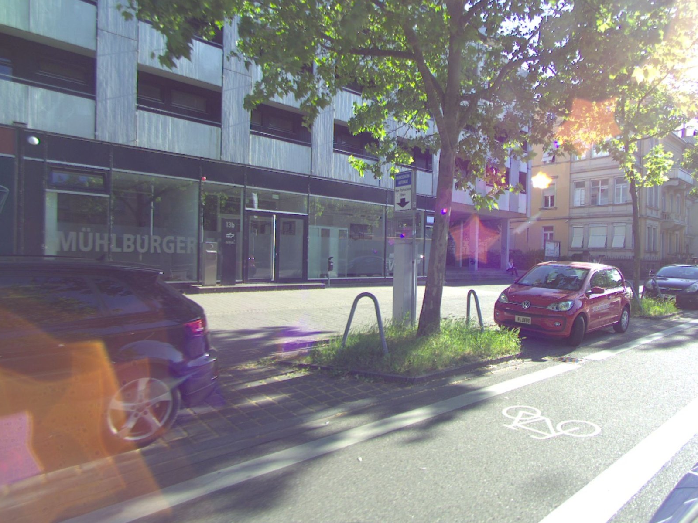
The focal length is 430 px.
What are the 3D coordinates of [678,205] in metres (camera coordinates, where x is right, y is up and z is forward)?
(35.16, 5.72, 45.79)

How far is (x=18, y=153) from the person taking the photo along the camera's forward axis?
34.3 feet

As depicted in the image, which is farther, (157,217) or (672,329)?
(157,217)

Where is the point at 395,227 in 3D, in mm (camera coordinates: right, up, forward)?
(2501, 1788, 23628)

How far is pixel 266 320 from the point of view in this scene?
28.8 feet

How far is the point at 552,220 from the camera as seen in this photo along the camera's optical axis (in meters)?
41.4

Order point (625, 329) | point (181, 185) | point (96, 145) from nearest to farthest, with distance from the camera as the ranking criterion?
point (625, 329) → point (96, 145) → point (181, 185)

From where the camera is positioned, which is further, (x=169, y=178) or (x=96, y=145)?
(x=169, y=178)

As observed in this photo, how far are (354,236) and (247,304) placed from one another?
39.0ft

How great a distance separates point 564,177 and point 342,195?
104 feet

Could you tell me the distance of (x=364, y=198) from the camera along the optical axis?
690 inches

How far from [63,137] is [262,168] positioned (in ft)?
18.4

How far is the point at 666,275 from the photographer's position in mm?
15163

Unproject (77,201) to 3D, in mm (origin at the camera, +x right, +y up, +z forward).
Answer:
(-11045, 2347, 17724)

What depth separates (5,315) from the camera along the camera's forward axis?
3.14m

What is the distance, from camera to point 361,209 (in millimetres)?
20955

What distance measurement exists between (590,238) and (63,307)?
141 feet

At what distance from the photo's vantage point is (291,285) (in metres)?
14.5

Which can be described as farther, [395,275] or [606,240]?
[606,240]

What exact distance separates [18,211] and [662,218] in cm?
4738

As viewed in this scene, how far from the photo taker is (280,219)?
15.0m

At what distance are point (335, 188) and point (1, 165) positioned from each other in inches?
391

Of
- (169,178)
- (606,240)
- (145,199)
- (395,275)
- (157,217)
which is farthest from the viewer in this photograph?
(606,240)
